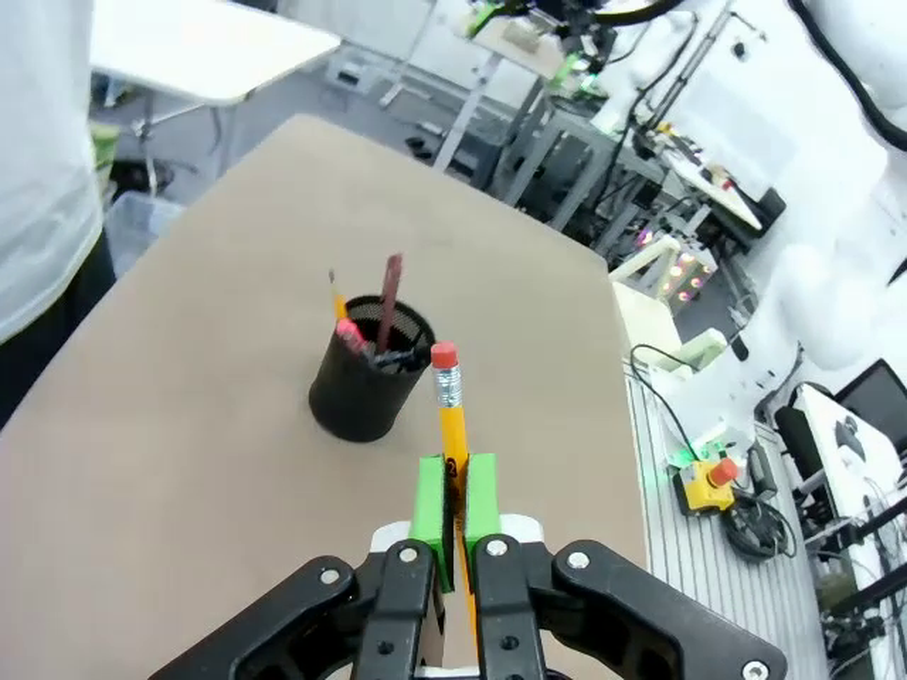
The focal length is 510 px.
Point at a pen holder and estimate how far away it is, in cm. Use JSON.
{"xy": [357, 397], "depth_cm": 39.7}
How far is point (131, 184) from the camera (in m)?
1.70
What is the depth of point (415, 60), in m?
3.50
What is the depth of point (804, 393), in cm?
105.5
